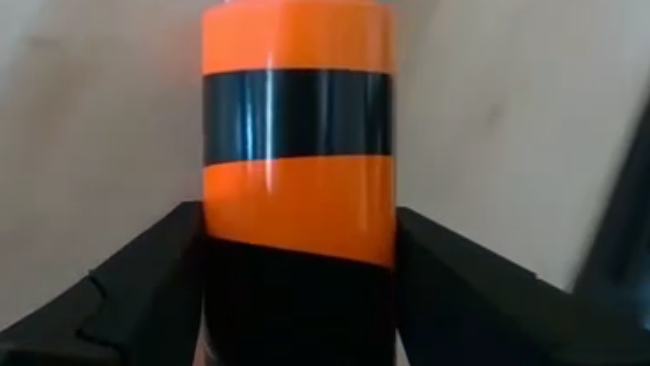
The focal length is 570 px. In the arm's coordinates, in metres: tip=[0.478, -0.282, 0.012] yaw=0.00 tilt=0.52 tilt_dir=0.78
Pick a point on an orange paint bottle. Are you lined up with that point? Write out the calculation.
Orange paint bottle: at (299, 71)
Going straight down, the gripper lands at: (294, 228)
Error right in the image ≈ -0.011 m
Error up in the image ≈ 0.027 m
Image right, in the arm's axes = (cos(yaw), sin(yaw)) = (cos(0.00), sin(0.00)) = (1.000, 0.000)
Image up, in the arm's axes = (-sin(yaw), cos(yaw)) = (0.000, 1.000)
Move = error right × image right + error up × image up = -0.011 × (1.000, 0.000) + 0.027 × (0.000, 1.000) = (-0.011, 0.027) m
Target = tip + move = (0.478, -0.282) + (-0.011, 0.027) = (0.467, -0.255) m
Distance to move = √((-0.011)² + 0.027²) = 0.029 m
Lined up (within 0.02 m)? 0.029 ≥ 0.02, so no
